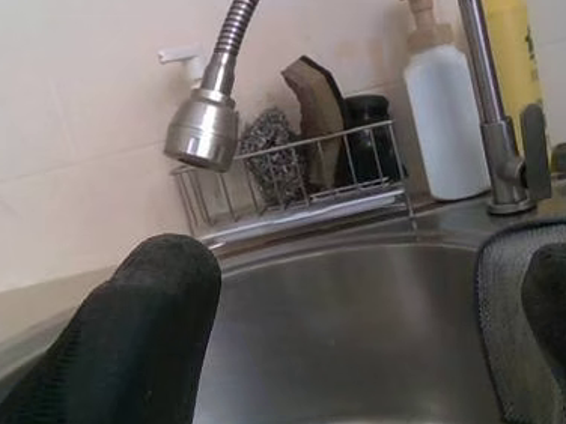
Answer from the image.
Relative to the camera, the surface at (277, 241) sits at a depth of 21.2 inches.
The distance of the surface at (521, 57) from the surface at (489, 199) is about 5.0 inches.
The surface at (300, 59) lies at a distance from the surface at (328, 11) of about 2.6 inches.
